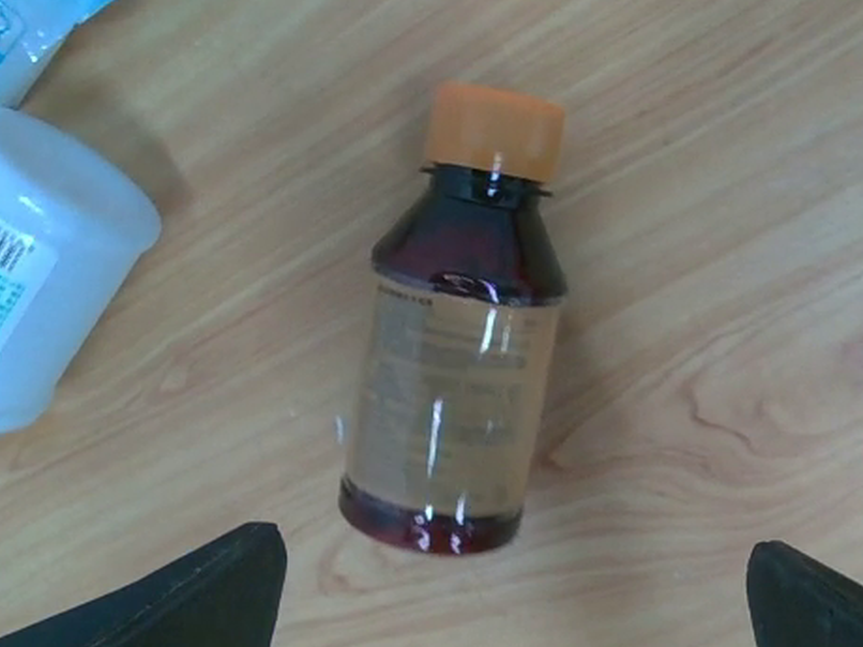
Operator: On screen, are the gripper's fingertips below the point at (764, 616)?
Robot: No
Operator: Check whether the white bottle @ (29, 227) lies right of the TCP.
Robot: No
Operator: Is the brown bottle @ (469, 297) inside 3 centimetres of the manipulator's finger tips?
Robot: No
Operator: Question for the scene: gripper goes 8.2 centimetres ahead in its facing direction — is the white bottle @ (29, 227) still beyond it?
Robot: No
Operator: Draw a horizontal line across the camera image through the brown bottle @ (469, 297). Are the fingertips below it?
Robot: Yes
